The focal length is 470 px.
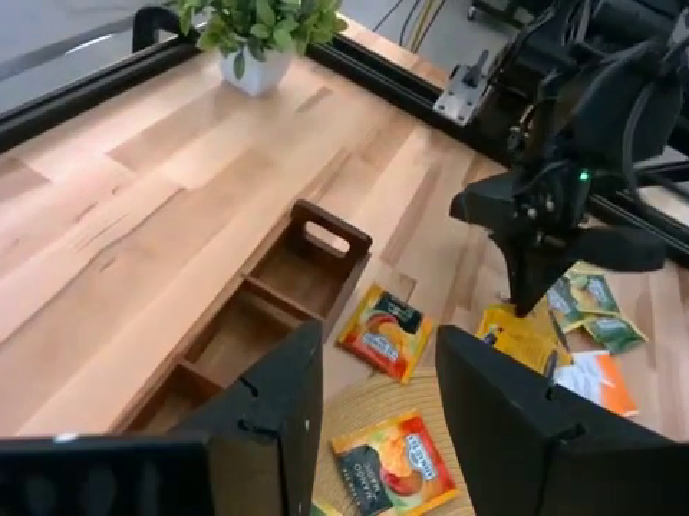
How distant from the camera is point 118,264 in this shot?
357mm

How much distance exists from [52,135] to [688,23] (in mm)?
529

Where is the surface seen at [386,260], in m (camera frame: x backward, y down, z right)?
(-0.452, 0.002, 0.041)

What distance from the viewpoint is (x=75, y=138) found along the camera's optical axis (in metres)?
0.422

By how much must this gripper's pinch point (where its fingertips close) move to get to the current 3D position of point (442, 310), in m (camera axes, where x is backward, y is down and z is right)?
(-0.324, 0.029, 0.081)

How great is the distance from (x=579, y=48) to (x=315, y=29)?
0.262 m

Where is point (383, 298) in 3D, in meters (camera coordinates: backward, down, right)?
(-0.414, 0.036, 0.035)

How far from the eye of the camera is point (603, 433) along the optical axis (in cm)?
6.0

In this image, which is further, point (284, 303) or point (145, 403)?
point (284, 303)

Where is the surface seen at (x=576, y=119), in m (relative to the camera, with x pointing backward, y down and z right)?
(-0.323, -0.096, 0.161)

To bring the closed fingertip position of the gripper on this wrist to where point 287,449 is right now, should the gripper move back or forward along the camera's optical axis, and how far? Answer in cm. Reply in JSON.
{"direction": "back", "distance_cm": 4.3}

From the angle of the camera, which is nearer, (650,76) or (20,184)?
(650,76)

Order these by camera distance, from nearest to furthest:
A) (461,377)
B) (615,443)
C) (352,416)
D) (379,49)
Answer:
(615,443) → (461,377) → (352,416) → (379,49)

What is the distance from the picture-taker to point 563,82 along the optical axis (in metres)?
0.370

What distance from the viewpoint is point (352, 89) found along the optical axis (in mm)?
632

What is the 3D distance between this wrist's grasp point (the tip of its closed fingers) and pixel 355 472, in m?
0.235

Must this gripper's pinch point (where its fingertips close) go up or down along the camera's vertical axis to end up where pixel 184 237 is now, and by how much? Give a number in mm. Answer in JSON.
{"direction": "up", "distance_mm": 38}

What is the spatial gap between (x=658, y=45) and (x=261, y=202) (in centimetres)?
33.0

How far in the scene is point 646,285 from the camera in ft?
1.842

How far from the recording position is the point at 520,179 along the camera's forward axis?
1.214 feet

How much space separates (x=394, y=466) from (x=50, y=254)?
293mm

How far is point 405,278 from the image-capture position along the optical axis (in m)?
0.444

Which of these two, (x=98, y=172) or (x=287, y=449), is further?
(x=98, y=172)

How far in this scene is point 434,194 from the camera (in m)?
0.543

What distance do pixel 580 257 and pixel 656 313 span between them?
0.875ft

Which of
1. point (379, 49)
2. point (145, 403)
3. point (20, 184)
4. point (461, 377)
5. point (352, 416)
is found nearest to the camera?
point (461, 377)

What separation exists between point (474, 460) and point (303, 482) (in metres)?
0.031
